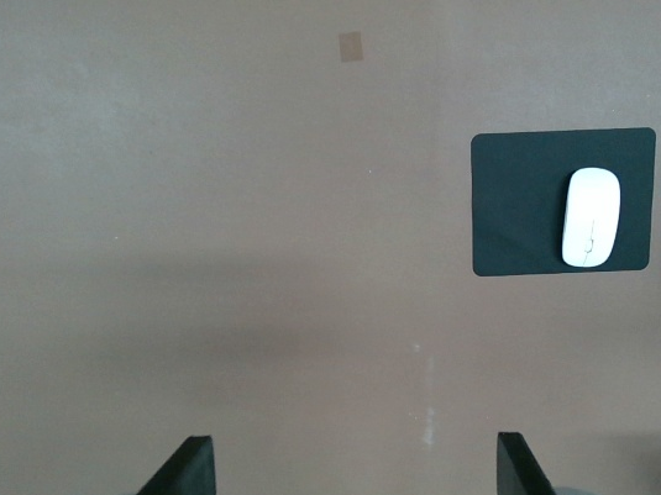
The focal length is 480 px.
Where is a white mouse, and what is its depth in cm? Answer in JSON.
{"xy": [594, 188], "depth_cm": 53.5}
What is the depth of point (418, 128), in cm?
53.4
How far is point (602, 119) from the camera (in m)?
0.532
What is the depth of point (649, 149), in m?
0.539
